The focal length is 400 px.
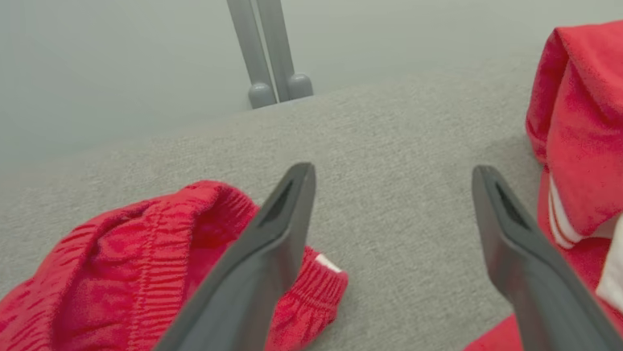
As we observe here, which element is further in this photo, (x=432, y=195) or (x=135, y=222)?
(x=432, y=195)

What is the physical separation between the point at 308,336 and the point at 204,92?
0.58 m

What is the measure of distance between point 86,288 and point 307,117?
236 mm

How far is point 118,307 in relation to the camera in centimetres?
14.3

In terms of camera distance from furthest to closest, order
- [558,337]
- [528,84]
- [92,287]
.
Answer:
[528,84], [92,287], [558,337]

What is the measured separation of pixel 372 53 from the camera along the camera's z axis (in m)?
0.72

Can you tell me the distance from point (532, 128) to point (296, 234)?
0.710 ft

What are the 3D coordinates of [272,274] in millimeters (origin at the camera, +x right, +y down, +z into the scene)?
(-7, 20, 82)

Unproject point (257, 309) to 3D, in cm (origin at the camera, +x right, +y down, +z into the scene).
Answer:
(-1.0, 2.5, 7.7)

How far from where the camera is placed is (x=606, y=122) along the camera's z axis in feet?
0.53

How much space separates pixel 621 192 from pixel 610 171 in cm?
1.2

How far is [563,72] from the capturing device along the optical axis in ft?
0.66

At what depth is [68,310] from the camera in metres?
0.14

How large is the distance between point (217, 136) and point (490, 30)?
0.66 m

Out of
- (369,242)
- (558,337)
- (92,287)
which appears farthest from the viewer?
(369,242)

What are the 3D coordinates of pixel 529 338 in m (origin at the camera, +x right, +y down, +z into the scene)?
(0.039, 0.030, 0.067)

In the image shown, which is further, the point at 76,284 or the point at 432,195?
the point at 432,195

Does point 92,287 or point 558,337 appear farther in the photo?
point 92,287

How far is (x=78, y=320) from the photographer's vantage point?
13.6cm

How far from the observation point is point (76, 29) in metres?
0.58

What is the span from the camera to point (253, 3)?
620mm

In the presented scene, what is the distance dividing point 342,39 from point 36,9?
0.43 m

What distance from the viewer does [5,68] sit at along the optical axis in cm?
58.8
